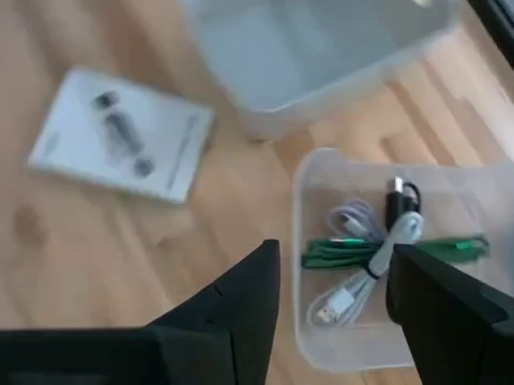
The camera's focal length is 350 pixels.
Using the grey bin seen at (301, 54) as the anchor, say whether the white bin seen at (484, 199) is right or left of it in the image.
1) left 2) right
2)
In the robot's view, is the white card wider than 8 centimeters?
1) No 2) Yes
2)
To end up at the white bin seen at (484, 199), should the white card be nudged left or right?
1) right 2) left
1)
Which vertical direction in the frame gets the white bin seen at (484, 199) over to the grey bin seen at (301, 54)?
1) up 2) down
1)
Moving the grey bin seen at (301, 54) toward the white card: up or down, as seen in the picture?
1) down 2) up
1)
